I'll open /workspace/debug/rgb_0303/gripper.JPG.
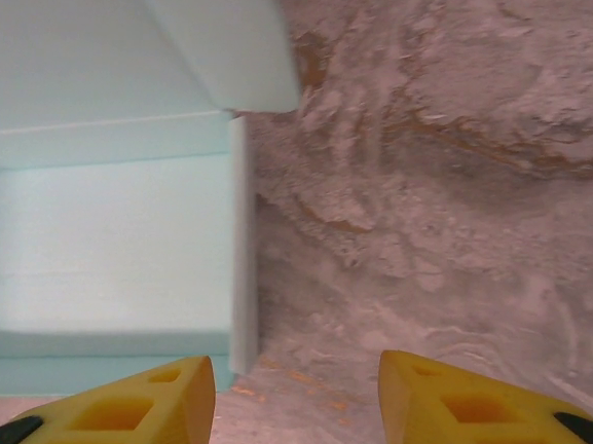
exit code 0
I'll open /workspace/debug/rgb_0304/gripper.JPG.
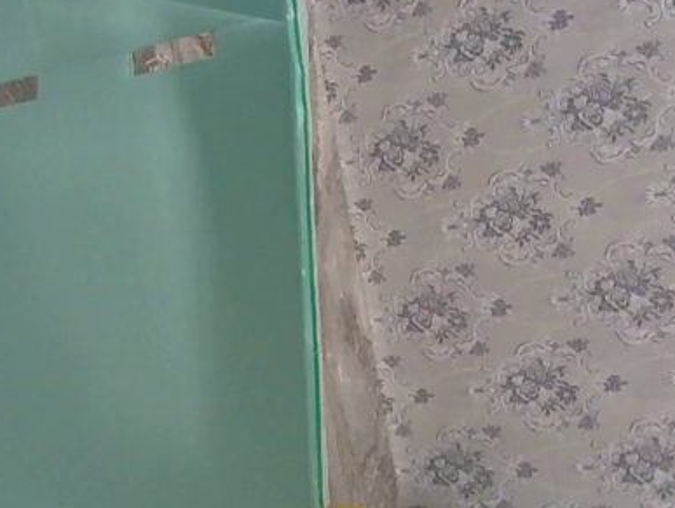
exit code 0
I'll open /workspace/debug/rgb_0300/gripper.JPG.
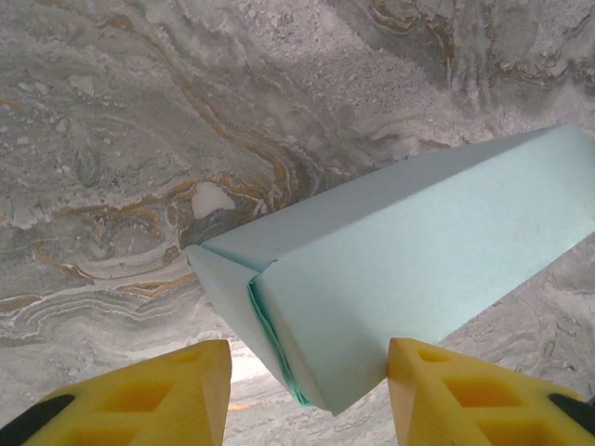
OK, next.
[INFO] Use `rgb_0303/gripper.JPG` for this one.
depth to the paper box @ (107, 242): 20.0 centimetres
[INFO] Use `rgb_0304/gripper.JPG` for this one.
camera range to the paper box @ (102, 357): 14.3 centimetres
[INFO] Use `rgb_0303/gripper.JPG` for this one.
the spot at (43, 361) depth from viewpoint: 19.4 centimetres
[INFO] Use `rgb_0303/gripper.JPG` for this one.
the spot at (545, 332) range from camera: 17.4 centimetres
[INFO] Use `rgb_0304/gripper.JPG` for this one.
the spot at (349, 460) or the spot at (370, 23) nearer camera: the spot at (349, 460)
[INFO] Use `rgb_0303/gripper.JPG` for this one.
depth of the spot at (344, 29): 20.6 centimetres
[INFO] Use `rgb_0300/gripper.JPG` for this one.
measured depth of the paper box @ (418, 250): 10.8 centimetres
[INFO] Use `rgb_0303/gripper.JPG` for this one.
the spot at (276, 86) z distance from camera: 14.2 centimetres
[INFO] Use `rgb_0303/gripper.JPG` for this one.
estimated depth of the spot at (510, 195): 18.5 centimetres
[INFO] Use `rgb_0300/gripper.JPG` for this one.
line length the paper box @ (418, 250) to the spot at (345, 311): 3.0 centimetres
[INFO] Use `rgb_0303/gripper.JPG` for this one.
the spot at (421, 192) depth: 18.9 centimetres
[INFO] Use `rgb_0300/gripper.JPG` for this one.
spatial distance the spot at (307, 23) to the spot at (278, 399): 21.7 centimetres
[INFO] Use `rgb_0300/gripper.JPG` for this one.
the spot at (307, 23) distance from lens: 20.8 centimetres
